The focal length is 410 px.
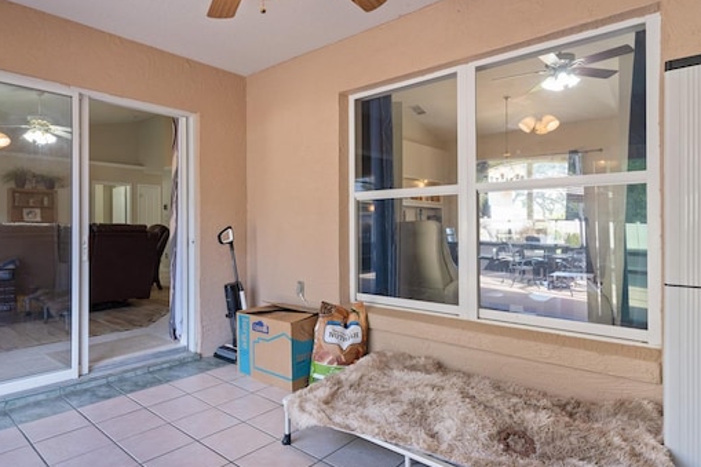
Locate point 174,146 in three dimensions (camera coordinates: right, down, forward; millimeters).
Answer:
(-1749, -858, 3979)

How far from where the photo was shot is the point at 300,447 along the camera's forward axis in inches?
89.7

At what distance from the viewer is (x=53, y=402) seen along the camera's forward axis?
2.73 meters

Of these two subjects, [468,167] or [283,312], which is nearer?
[468,167]

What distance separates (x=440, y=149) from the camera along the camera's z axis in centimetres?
308

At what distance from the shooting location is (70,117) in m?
3.02

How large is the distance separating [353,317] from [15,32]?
10.1 ft

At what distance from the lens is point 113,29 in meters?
3.10

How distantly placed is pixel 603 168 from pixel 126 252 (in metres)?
5.20

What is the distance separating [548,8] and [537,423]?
2256 mm

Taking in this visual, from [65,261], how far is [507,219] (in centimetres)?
324

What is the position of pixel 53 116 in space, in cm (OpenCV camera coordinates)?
(-224, -88, 297)

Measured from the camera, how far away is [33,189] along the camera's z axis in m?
2.89

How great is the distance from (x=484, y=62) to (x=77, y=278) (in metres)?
3.34

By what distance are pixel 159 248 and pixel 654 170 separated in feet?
18.9

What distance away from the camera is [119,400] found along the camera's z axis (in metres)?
2.81

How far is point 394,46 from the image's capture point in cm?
309

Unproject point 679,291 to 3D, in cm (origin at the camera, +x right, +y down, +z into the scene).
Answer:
(129, 23, 170)

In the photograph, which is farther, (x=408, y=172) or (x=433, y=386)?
(x=408, y=172)

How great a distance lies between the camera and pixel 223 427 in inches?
96.9

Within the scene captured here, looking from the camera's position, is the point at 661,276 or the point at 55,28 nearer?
the point at 661,276
